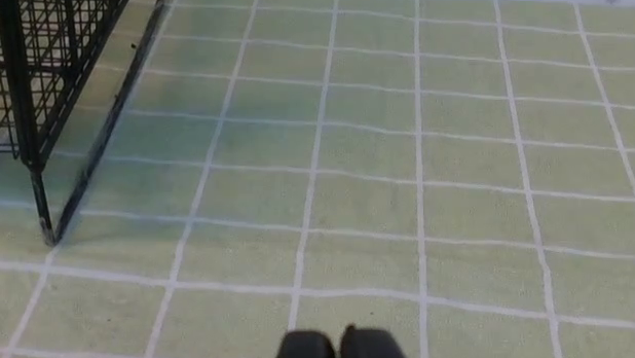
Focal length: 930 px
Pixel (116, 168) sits 17 inches from the camera.
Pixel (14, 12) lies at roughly 12 inches from the camera.
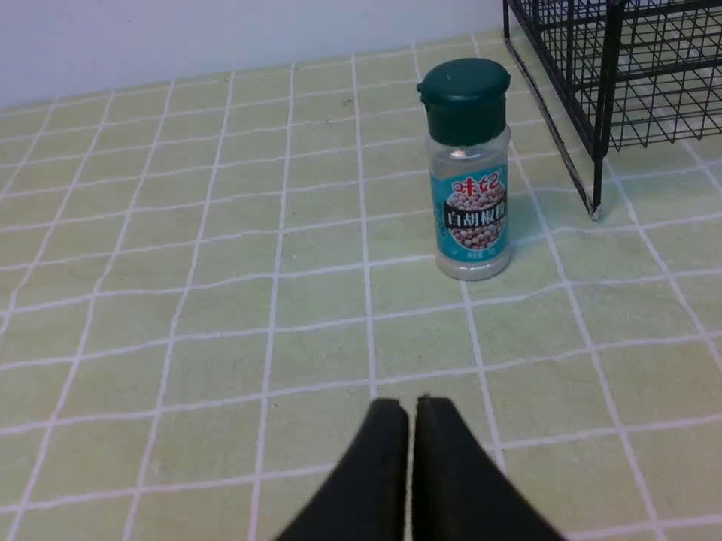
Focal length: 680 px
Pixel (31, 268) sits 16 inches from the camera.
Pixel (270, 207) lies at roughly 16 inches from the camera.
